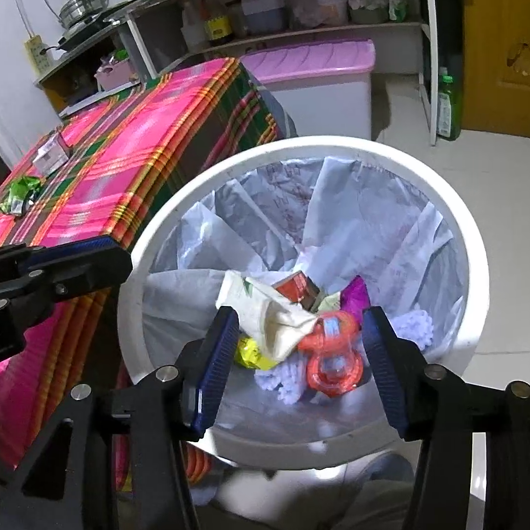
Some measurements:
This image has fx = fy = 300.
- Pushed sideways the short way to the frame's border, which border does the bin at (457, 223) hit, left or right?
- Right
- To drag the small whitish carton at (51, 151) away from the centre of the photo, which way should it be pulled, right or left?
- Left
